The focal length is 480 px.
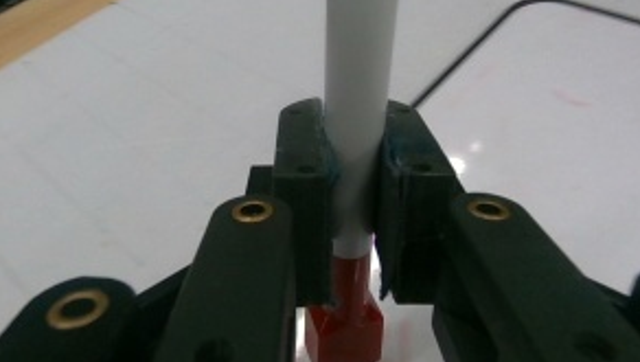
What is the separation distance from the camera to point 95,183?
0.588 feet

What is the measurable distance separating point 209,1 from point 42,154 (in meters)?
0.117

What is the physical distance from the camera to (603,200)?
0.472 feet

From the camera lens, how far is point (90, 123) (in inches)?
7.89

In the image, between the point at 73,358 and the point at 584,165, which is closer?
the point at 73,358

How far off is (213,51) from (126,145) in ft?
0.208

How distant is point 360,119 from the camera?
0.291 ft

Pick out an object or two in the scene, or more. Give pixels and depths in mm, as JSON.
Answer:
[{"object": "white marker", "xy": [362, 73], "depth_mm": 83}]

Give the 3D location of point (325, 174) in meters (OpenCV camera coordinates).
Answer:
(0.001, -0.001, 0.080)

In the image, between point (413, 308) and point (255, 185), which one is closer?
point (255, 185)

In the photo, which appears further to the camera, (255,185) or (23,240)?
(23,240)

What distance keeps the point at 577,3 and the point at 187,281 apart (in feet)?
0.710

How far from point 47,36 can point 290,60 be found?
0.169m

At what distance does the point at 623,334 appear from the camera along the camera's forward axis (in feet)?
0.172

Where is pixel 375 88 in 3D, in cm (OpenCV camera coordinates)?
(1.0, -1.7, 8.6)

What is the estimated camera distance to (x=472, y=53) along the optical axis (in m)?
0.192

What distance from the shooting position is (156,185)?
17.5cm

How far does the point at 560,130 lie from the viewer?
0.162 metres
